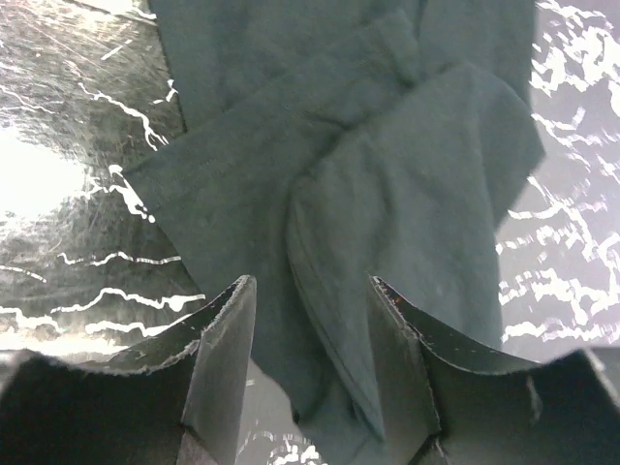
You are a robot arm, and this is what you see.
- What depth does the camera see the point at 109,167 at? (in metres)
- 0.166 m
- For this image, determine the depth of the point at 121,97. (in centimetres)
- 16.4 cm
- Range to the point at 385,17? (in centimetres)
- 22.1 cm
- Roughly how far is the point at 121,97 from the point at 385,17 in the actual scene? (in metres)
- 0.153 m
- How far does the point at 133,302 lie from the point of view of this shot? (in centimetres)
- 18.1 cm
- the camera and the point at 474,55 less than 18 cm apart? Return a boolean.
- false
